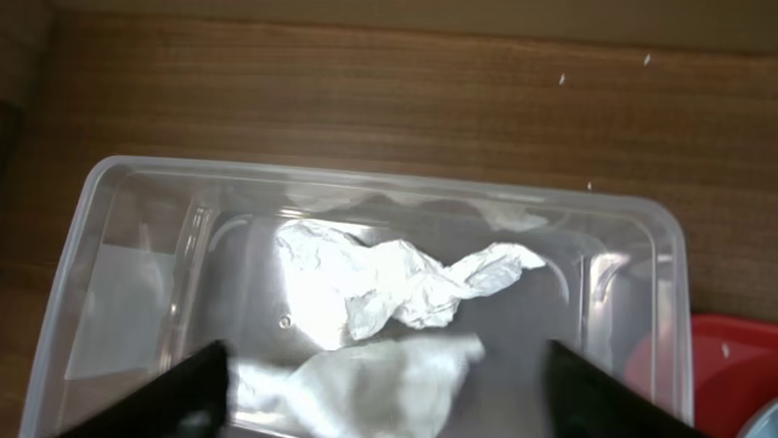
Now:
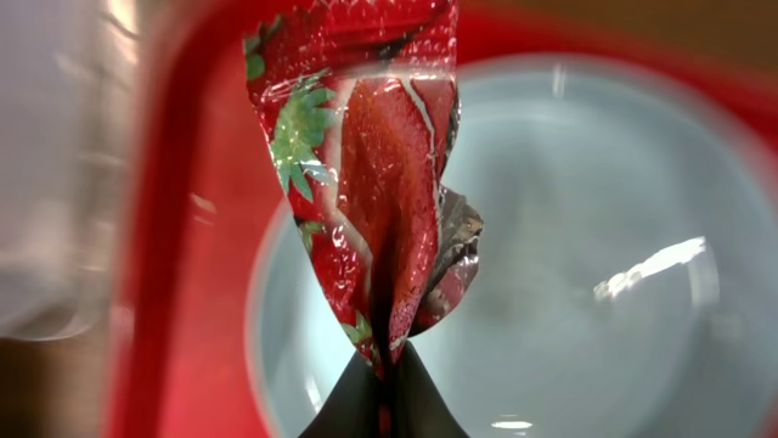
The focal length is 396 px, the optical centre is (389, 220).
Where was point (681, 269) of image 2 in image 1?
out of view
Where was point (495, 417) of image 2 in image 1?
out of view
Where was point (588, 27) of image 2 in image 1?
out of view
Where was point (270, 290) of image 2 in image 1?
out of view
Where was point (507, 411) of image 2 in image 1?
out of view
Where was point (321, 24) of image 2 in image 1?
out of view
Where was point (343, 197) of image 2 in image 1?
out of view
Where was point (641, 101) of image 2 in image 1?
out of view
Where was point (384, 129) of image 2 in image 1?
out of view
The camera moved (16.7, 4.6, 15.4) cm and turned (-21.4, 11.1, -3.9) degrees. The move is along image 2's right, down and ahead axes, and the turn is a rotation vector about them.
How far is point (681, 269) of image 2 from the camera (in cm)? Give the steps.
Match in image 1: out of view, so can't triangulate
Depth ≈ 15.1 cm
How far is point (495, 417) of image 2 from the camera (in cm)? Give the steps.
Match in image 1: out of view, so can't triangulate
Depth ≈ 16.7 cm
